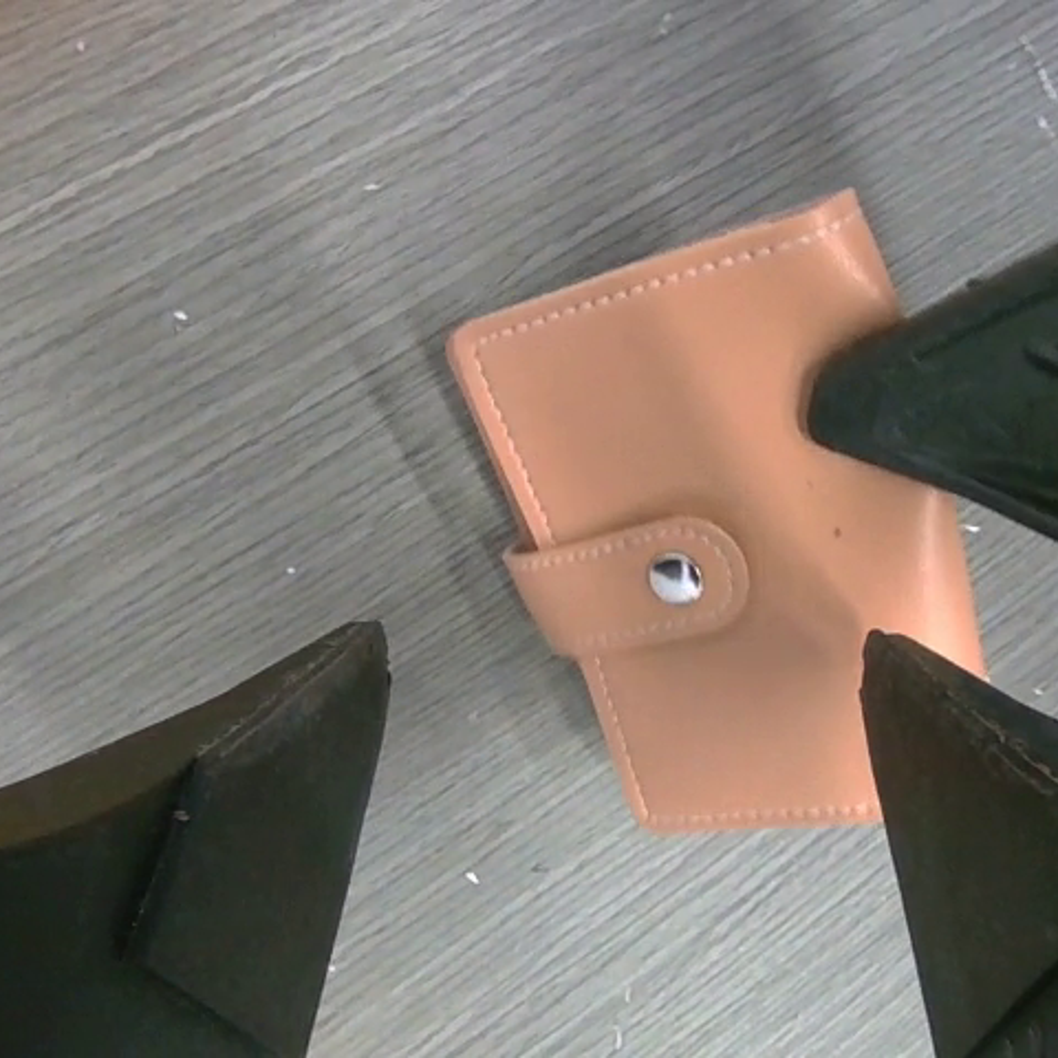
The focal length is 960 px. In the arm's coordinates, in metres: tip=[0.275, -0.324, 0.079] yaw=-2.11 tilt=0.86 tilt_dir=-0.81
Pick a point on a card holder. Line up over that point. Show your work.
Card holder: pixel (726, 549)
Where the gripper would land: (577, 624)
Gap right in the image ~ 0.020 m
Gap up in the image ~ 0.015 m
Image right, in the arm's axes = (cos(yaw), sin(yaw)) = (cos(-2.11), sin(-2.11)) = (-0.513, -0.858)
Image up, in the arm's axes = (-sin(yaw), cos(yaw)) = (0.858, -0.513)
Move = gap right * image right + gap up * image up = 0.020 * (-0.513, -0.858) + 0.015 * (0.858, -0.513) = (0.003, -0.025) m
New position = tip + move = (0.275, -0.324) + (0.003, -0.025) = (0.278, -0.349) m
Length of the move = sqrt(0.003**2 + (-0.025)**2) = 0.025 m
Lined up before the move (within 0.02 m)? 0.025 >= 0.02, so no
